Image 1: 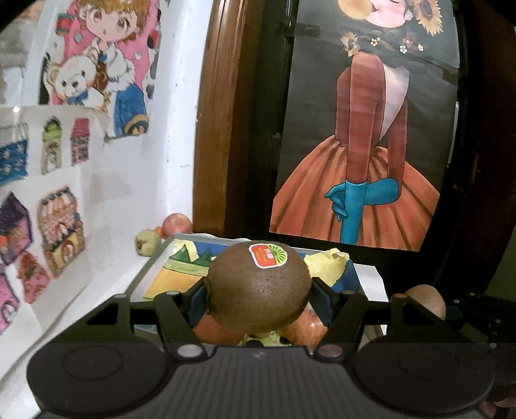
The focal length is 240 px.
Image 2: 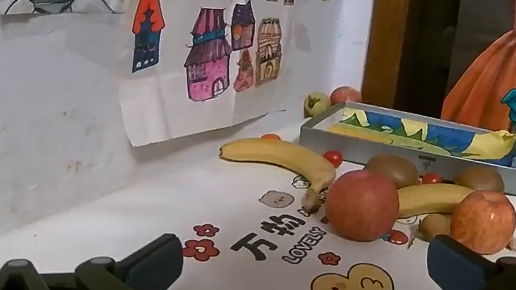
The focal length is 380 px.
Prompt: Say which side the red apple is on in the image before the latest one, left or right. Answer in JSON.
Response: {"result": "left"}

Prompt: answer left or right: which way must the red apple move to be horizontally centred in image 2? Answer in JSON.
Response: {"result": "left"}

